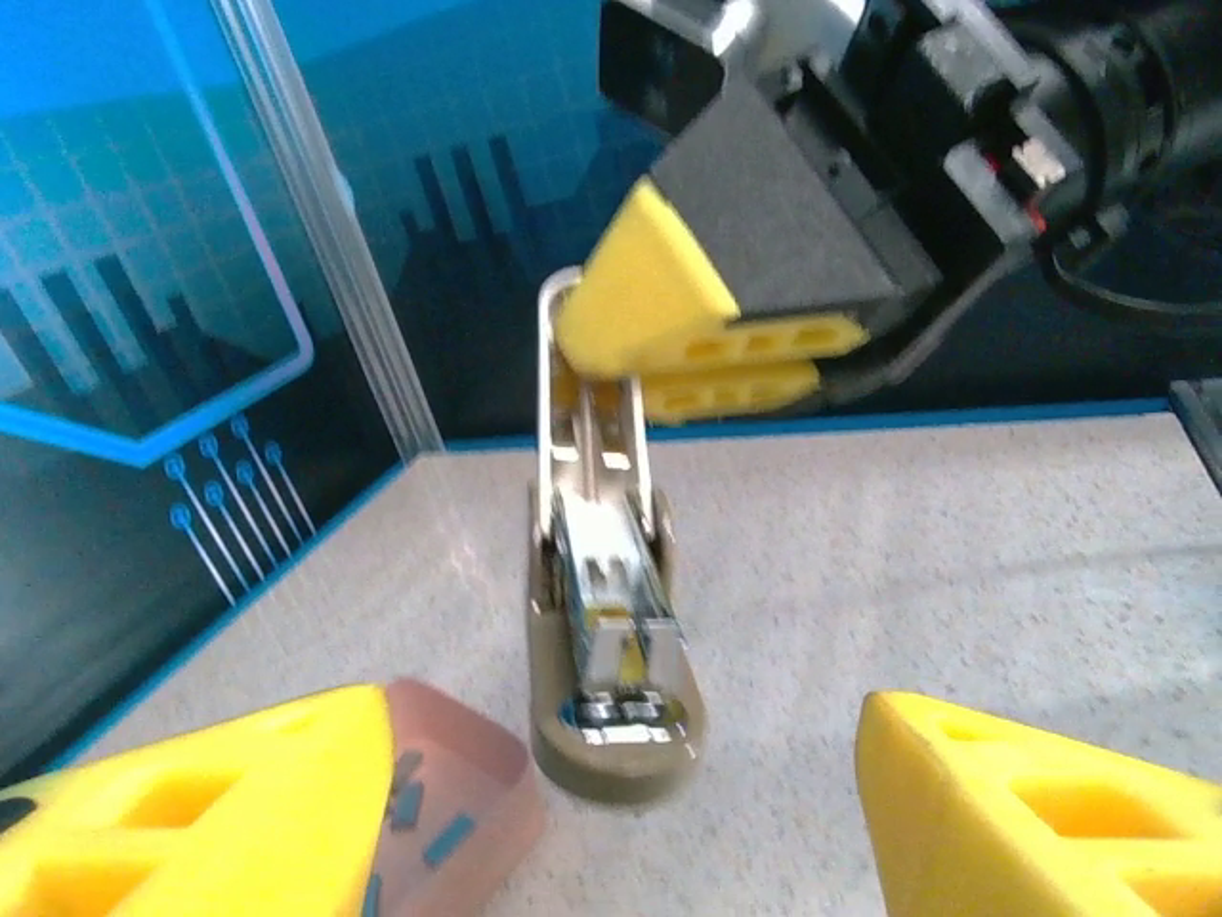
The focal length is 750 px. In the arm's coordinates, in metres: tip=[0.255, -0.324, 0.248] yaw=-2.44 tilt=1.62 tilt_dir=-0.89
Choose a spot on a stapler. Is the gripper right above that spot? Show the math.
Stapler: at (611, 631)
Spot straight below the gripper: below the picture
Error right in the picture: about -0.003 m
Error up in the picture: about 0.026 m
Picture right, in the arm's axes = (cos(yaw), sin(yaw)) = (cos(-2.44), sin(-2.44)) = (-0.764, -0.645)
Picture up, in the arm's axes = (-sin(yaw), cos(yaw)) = (0.645, -0.764)
Move = error right * picture right + error up * picture up = -0.003 * (-0.764, -0.645) + 0.026 * (0.645, -0.764) = (0.019, -0.018) m
New position = tip + move = (0.255, -0.324) + (0.019, -0.018) = (0.274, -0.342) m
Length of the move = sqrt(0.019^2 + (-0.018)^2) = 0.026 m
Lined up (within 0.02 m)? 0.026 >= 0.02, so no
